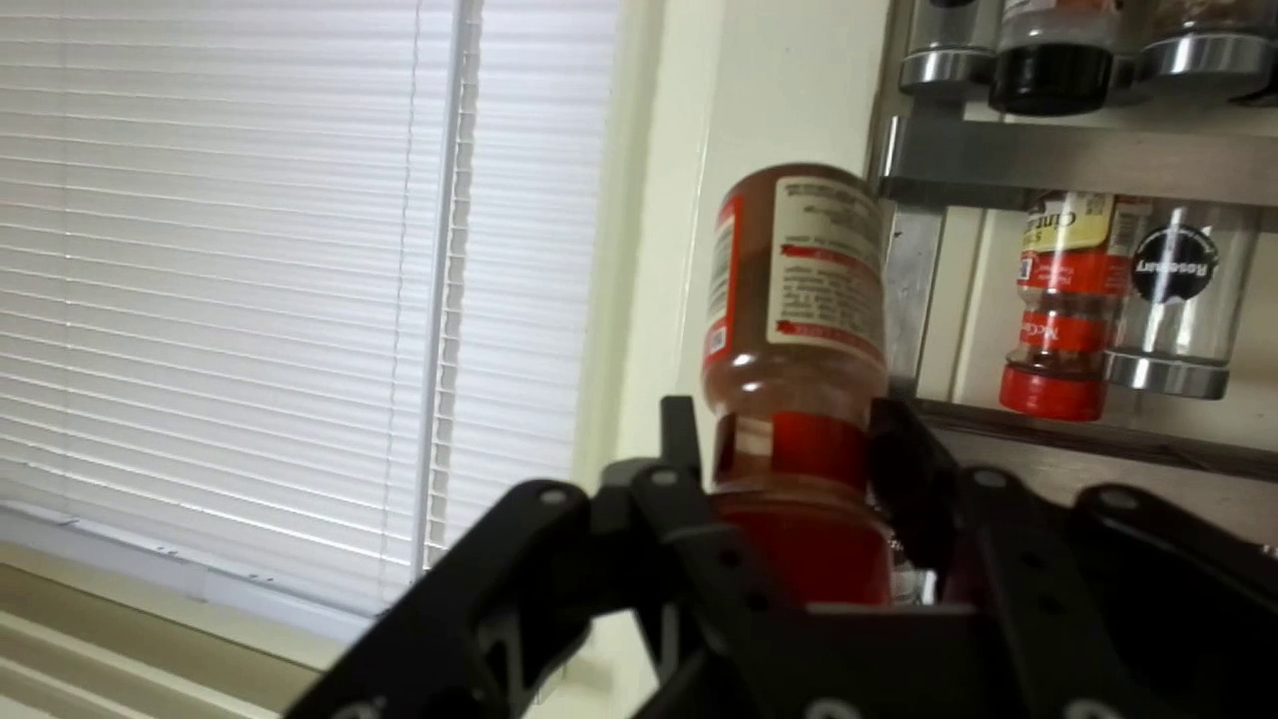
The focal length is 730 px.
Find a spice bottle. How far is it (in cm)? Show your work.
Location: (792, 370)
Edge pixels: (704, 387), (886, 382)
Apparent size = sqrt((886 - 704)**2 + (387 - 382)**2) = 182 px
Physical size ~ 4.0 cm
Depth = focal length * physical size / apparent size = 730 * 4.0 / 182 = 16.0 cm
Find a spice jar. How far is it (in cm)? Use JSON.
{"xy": [1209, 51], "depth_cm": 27.2}
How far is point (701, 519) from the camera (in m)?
0.113
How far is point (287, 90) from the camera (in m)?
0.606
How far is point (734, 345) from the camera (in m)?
0.161
